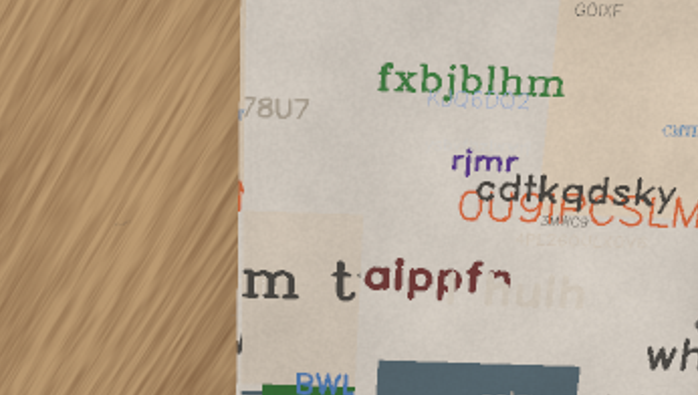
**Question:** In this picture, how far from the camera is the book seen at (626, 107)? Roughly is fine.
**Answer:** Around 202 mm

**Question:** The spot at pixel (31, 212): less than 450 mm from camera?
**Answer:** Yes

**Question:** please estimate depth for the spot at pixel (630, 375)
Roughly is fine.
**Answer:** Around 222 mm

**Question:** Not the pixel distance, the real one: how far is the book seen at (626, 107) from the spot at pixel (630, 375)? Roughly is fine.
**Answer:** Around 55 mm

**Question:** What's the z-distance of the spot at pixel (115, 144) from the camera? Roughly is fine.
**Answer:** Around 213 mm

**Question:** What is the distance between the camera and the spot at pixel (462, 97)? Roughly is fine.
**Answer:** Around 201 mm

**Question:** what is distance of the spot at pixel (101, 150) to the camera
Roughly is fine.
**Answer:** Around 213 mm

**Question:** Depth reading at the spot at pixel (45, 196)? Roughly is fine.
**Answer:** Around 216 mm

